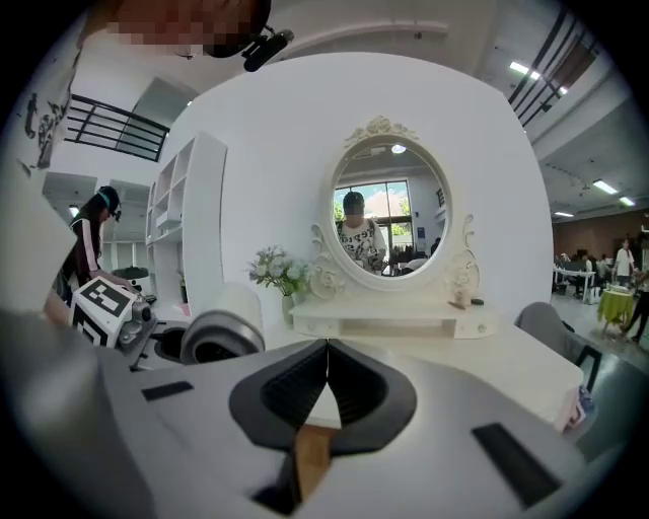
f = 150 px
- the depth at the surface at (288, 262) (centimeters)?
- about 56.4cm
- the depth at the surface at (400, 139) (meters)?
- about 0.487m
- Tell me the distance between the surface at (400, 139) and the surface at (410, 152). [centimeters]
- about 6.9cm
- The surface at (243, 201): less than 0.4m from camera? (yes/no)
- no
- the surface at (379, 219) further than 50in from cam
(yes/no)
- no
